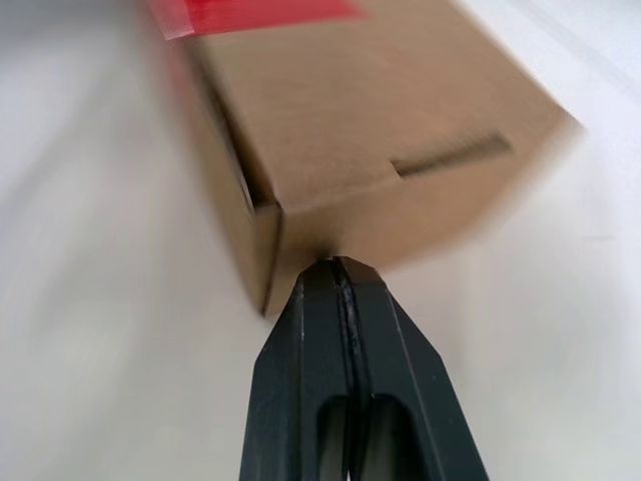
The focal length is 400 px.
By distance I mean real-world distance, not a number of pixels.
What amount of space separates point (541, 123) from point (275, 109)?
68 mm

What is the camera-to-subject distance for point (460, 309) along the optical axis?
0.13 metres

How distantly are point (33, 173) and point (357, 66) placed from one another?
117mm

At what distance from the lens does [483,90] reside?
0.10 metres

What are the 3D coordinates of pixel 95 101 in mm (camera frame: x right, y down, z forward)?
(-84, -53, 153)

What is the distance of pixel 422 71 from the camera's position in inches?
3.90

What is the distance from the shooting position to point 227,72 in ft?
0.28

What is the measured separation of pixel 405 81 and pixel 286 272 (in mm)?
55

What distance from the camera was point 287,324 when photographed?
6.7cm

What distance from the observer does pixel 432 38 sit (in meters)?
0.11

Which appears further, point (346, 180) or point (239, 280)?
point (239, 280)

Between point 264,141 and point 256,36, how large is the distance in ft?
0.12

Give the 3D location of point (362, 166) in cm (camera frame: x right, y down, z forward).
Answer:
(1.0, -1.3, 7.6)

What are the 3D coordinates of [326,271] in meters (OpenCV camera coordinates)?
(0.003, 0.007, 0.077)

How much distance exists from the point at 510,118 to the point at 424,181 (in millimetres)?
34

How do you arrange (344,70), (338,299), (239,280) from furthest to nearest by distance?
(239,280) > (344,70) > (338,299)

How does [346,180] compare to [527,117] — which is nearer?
[346,180]

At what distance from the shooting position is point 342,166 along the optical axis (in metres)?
0.07

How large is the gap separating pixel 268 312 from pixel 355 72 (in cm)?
6.7

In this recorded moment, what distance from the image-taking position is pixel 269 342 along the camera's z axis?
68mm

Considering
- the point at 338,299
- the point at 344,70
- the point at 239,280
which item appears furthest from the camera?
the point at 239,280

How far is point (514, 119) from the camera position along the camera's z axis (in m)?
0.10

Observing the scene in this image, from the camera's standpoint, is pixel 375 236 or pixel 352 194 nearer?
pixel 352 194
